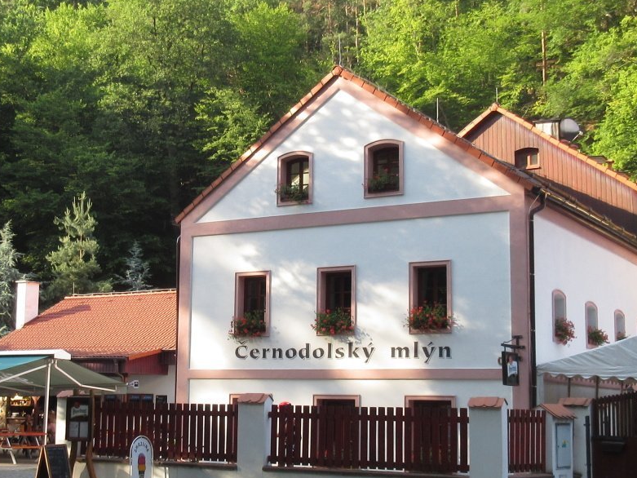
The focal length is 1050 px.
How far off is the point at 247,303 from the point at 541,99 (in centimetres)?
2651

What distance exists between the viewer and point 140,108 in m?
51.1

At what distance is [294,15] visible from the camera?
186 ft

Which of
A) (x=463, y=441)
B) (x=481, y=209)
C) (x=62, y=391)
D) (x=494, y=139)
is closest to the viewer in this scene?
(x=463, y=441)

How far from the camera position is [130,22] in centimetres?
5280

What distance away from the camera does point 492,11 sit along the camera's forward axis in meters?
50.9

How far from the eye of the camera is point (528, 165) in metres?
32.6

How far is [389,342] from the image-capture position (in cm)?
2346

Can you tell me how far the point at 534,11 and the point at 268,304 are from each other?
29.2m

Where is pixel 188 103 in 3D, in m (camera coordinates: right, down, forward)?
(-6.51, -6.76, 51.91)

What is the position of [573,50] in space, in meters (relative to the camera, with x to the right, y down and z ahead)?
(11.54, -8.57, 48.52)

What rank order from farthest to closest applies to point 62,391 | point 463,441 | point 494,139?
point 494,139 → point 62,391 → point 463,441

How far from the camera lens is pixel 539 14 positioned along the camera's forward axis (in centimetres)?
4815

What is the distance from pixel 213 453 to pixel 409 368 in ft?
20.9

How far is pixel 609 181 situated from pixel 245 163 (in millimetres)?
12517

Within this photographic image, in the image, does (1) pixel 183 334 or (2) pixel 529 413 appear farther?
(1) pixel 183 334

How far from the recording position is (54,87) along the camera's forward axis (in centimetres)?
5322

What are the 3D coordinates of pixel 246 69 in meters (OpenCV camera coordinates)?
(-3.64, -8.51, 52.67)

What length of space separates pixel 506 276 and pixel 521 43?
95.8ft

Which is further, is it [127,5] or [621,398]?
[127,5]

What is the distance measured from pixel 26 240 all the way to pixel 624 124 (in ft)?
91.6

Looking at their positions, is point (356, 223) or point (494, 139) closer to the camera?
point (356, 223)

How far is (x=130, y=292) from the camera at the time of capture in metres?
37.6
